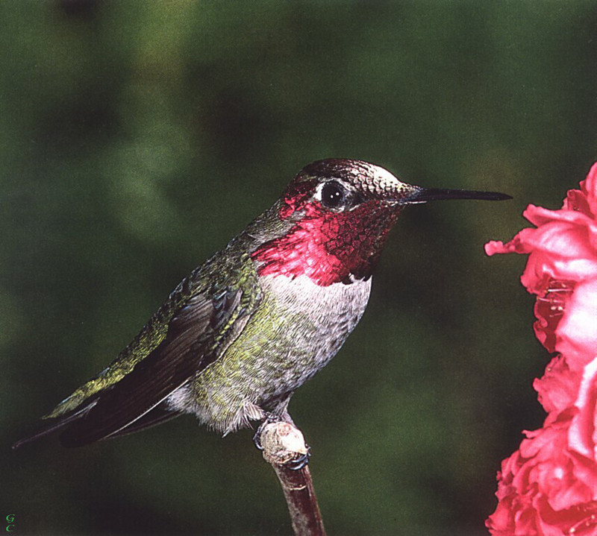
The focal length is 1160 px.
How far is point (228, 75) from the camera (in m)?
0.217
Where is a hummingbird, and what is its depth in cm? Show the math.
Pixel: (252, 311)
Opposite edges: (13, 446), (495, 192)
Span in pixels = sqrt((495 - 13)^2 + (446 - 192)^2) = 545 px
True span ≈ 9.5 cm
Distance = focal length * true span / span in pixels = 1160 * 9.5 / 545 = 20.2 cm
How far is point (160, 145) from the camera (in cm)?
21.7
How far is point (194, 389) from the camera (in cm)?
20.5
